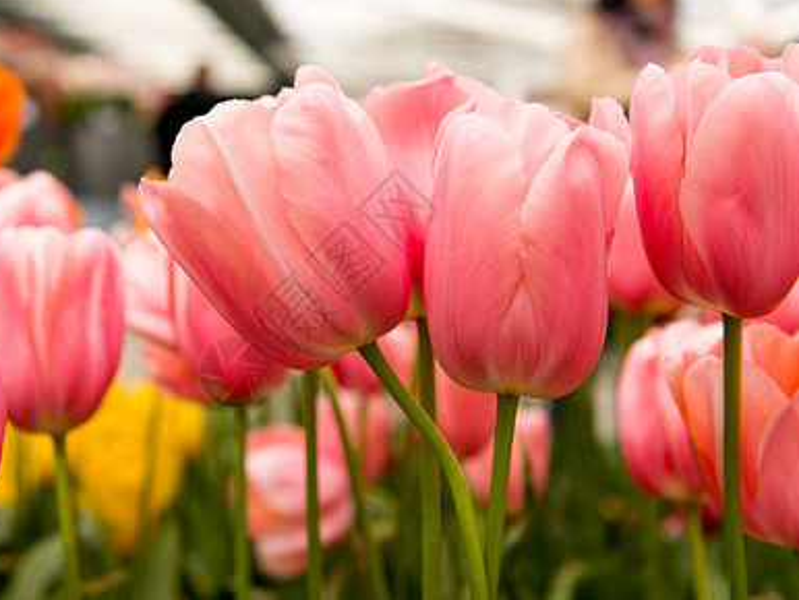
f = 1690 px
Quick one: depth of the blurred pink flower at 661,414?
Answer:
553 mm
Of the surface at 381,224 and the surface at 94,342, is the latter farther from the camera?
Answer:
Yes
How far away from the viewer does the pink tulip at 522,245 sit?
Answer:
420 mm
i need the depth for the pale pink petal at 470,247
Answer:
419 mm
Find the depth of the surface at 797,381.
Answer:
469 mm
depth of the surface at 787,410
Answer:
449 mm
